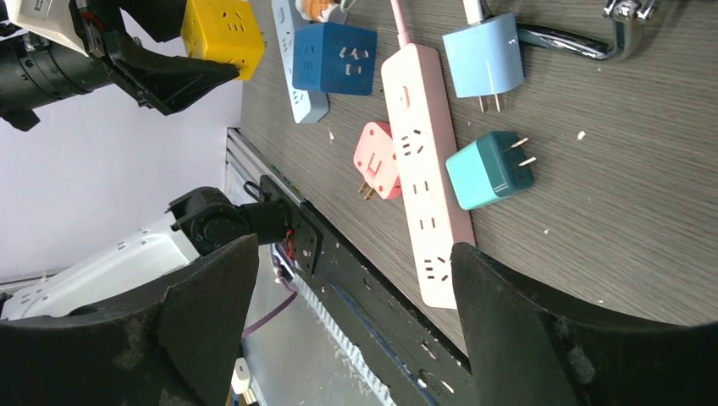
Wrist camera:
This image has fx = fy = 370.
Prompt: In pixel coordinates with the origin at the top-left and y increasing downward, which has the smaller y value: the blue charger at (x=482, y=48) or the pink plug at (x=375, y=156)?
Response: The blue charger.

Prompt: If fog creeps into the image from the top edge, which of the pink plug at (x=375, y=156) or the blue cube at (x=335, y=46) is swallowed first?
Response: The blue cube.

Prompt: Cropping away the lower part of the picture bit by bit, which of the blue charger or the teal plug at (x=489, y=171) is the last to remain?
Response: The blue charger.

Prompt: Should the photographer's focus distance for the pink plug at (x=375, y=156) be set nearer or farther compared with that for the teal plug at (x=489, y=171)?
Response: Farther.

Prompt: If you nudge a selection box from the pink plug at (x=375, y=156) to the teal plug at (x=489, y=171) on this image using arrow keys, do you press right or left?
Response: Right.

Prompt: Does nudging the blue charger on its right side, as the camera sees it, move it closer or farther, relative to the blue cube at (x=335, y=46)?
Response: Closer.

